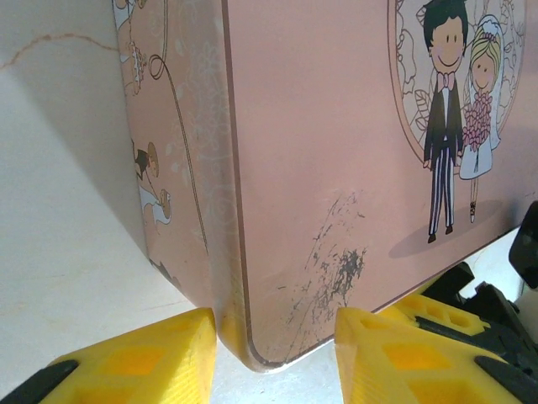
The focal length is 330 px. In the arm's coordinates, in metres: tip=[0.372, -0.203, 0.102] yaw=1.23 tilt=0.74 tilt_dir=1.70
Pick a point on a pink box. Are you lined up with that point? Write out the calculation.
Pink box: at (331, 151)
Spot straight below the gripper: (274, 324)
Error right in the picture: about 0.020 m
Error up in the picture: about 0.048 m
Picture right, in the arm's axes = (cos(yaw), sin(yaw)) = (cos(1.23), sin(1.23)) = (0.334, 0.942)
Picture up, in the arm's axes = (-sin(yaw), cos(yaw)) = (-0.942, 0.334)
Move = error right * picture right + error up * picture up = 0.020 * (0.334, 0.942) + 0.048 * (-0.942, 0.334) = (-0.039, 0.035) m
Target = tip + move = (0.372, -0.203) + (-0.039, 0.035) = (0.333, -0.168) m
Distance to move = sqrt((-0.039)^2 + 0.035^2) = 0.052 m
Lined up (within 0.02 m)? 0.052 >= 0.02, so no
